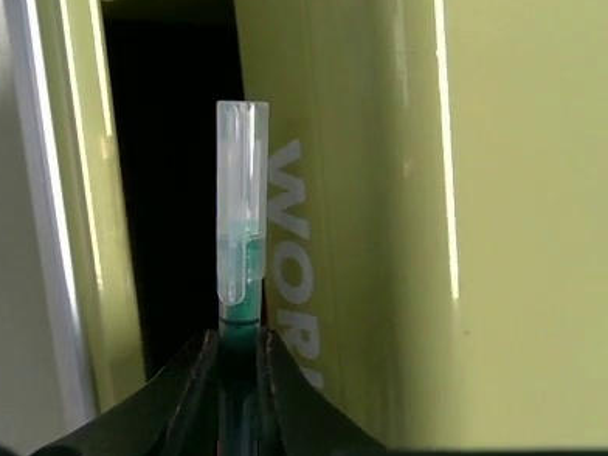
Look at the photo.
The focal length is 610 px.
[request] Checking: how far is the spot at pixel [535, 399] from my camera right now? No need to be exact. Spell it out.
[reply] Sixteen centimetres
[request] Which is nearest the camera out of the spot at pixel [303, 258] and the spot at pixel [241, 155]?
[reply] The spot at pixel [241, 155]
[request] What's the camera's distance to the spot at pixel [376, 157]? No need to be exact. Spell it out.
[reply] Fourteen centimetres
